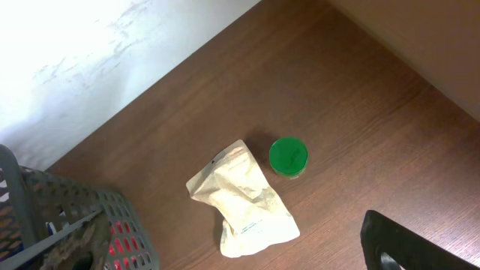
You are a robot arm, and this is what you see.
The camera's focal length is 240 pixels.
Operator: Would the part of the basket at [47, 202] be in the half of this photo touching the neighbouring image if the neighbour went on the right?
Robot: No
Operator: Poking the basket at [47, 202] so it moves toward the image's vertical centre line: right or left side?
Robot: Left
